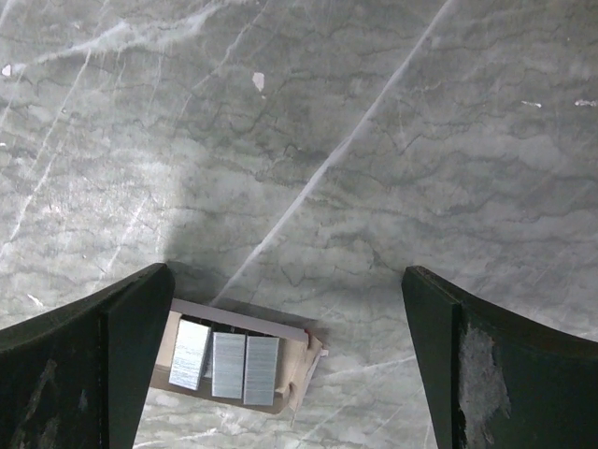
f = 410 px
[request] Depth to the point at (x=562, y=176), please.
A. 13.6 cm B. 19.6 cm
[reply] A
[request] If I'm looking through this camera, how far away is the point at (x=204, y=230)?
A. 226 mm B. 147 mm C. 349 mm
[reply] B
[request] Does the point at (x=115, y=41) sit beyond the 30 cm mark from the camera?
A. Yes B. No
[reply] B
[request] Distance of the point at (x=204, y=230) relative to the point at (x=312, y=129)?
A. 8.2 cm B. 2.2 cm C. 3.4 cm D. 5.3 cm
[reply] D
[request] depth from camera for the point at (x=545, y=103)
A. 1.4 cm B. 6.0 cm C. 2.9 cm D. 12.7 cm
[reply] D
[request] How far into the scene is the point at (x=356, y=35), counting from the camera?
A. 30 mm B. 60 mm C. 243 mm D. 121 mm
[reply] D
